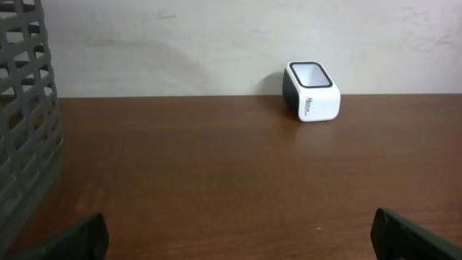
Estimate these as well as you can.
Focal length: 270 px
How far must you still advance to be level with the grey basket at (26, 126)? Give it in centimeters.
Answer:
Approximately 17.0 cm.
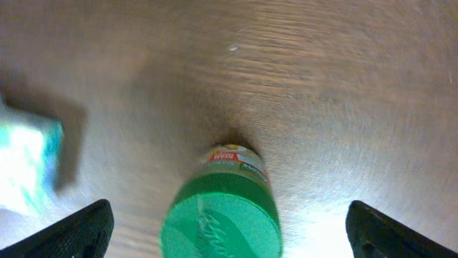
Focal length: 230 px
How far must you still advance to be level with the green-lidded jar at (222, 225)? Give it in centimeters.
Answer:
Approximately 1.3 cm.
